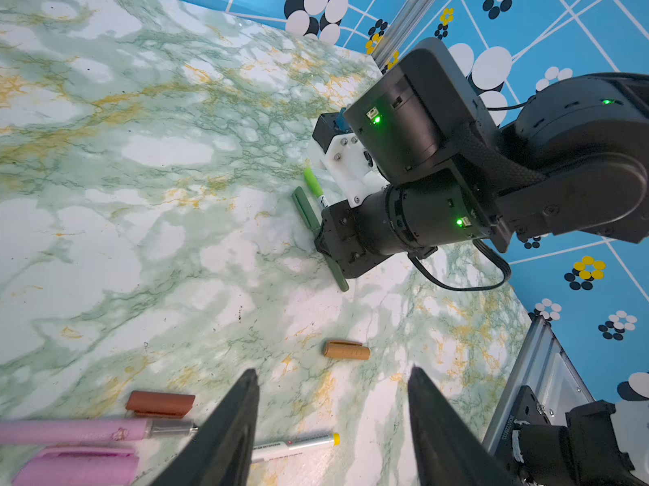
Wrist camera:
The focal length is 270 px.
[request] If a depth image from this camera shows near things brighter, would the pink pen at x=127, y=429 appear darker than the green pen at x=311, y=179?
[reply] no
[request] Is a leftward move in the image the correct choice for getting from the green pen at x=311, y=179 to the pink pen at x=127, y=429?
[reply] yes
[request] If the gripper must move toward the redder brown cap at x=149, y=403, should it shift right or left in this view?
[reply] left
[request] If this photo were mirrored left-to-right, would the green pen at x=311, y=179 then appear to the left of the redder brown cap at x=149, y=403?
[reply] yes
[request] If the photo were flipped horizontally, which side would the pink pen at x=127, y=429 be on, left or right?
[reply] right
